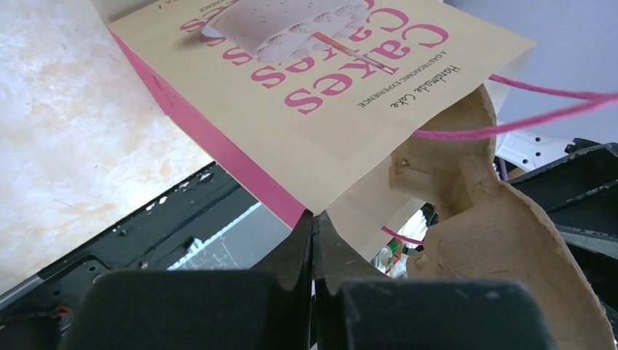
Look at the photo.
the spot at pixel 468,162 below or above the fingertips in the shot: above
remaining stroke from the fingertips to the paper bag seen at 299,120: 46 mm
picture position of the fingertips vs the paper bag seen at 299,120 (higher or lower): lower
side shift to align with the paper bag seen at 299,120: left 8 mm
